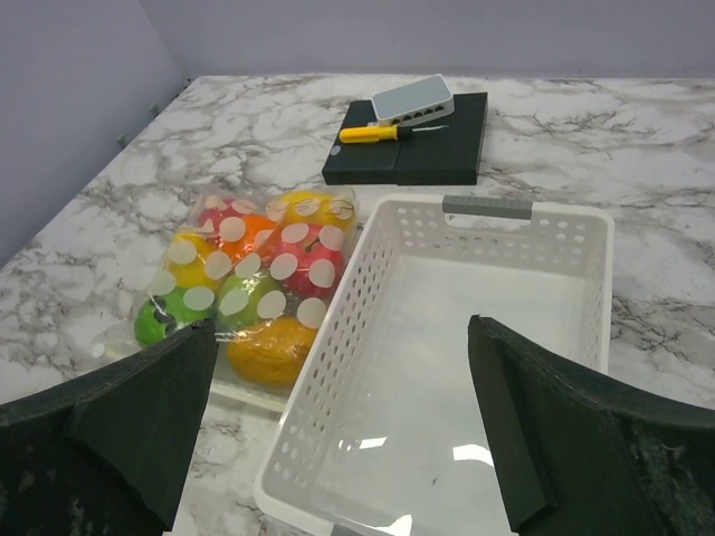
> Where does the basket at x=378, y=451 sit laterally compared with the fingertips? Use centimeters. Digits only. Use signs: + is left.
-2.1
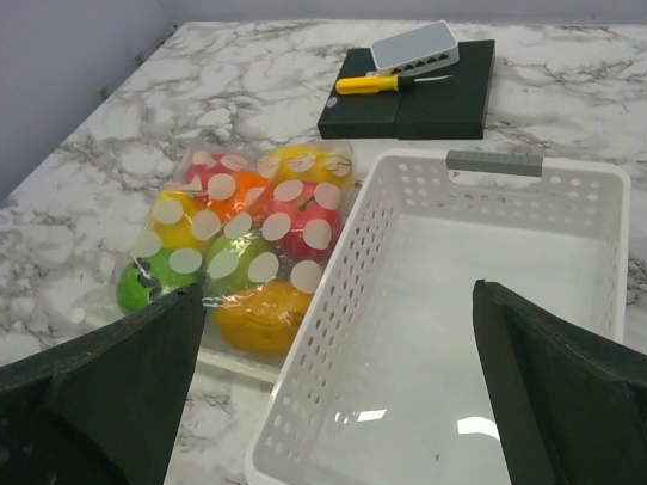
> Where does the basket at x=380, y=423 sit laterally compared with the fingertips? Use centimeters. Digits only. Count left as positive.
-2.3
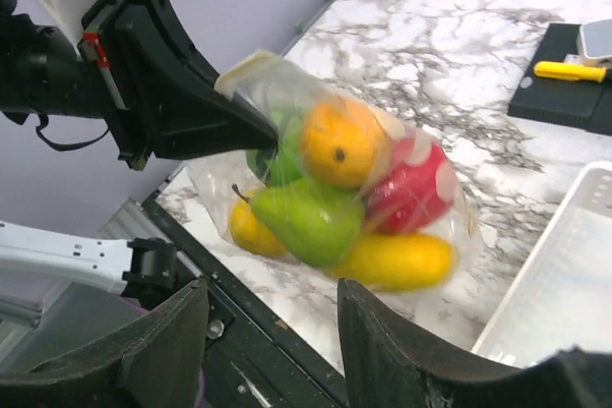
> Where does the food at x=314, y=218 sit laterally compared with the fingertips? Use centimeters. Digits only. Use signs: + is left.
-2.4
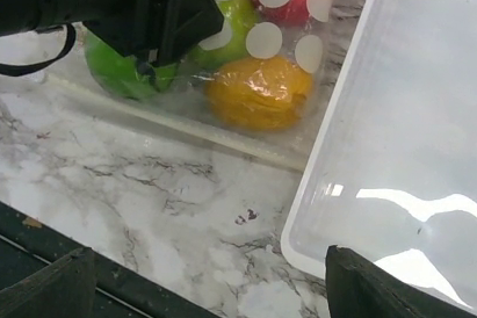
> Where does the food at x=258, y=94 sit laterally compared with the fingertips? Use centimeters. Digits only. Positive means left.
-3.0
